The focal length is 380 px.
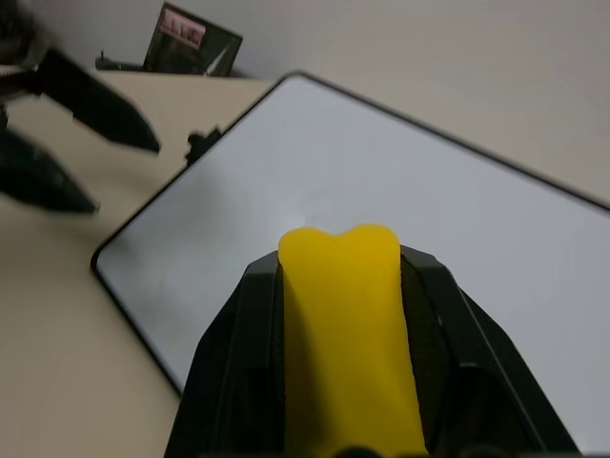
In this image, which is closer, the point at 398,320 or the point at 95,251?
the point at 398,320

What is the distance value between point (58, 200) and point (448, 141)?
0.708 ft

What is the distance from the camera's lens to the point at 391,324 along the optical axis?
84 millimetres

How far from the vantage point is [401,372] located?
79 mm

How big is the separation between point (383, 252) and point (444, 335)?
32 millimetres

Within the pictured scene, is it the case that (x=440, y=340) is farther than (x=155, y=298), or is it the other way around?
(x=155, y=298)

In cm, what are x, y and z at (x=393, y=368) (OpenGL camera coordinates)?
(2.0, -3.0, -7.9)

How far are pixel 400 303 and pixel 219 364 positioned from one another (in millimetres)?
44

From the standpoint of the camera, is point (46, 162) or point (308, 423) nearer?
point (308, 423)

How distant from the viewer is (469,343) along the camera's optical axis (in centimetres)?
6.3

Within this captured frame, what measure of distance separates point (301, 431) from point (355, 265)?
1.50 inches

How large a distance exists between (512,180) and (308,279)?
169mm

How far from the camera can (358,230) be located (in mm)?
99

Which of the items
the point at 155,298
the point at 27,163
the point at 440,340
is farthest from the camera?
the point at 155,298

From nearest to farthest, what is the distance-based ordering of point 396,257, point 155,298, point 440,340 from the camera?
1. point 440,340
2. point 396,257
3. point 155,298

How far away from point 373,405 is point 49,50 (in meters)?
0.240

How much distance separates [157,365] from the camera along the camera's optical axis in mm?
206

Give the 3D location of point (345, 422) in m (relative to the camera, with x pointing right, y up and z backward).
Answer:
(0.009, -0.039, -0.075)

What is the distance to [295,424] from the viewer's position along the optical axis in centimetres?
7.7

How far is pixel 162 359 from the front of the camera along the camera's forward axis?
0.658 ft

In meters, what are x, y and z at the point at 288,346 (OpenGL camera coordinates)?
(-0.003, -0.026, -0.084)

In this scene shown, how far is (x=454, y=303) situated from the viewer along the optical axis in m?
0.071

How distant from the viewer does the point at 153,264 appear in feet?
0.748
